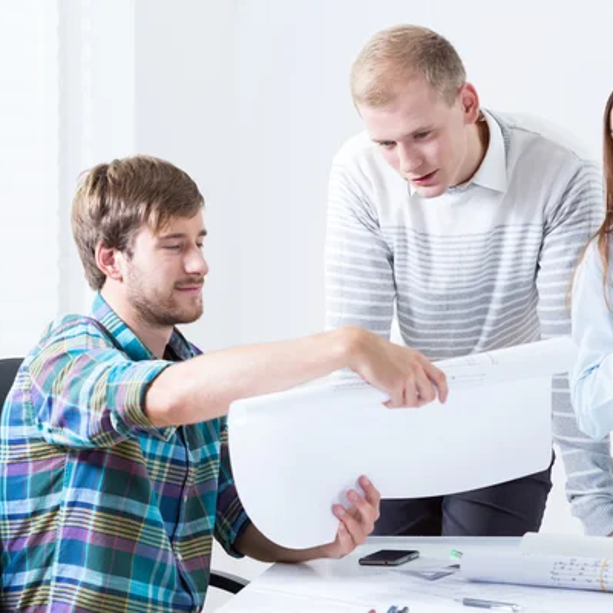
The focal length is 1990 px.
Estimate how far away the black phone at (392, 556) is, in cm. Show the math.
Opposite edges: (360, 558), (417, 558)
Actual size parallel to the image plane ≈ 7.8 cm
Size in the image = 417 - 360 = 57 px
Distance = focal length * actual size / size in the image = 1990 * 7.8 / 57 = 272.3 cm
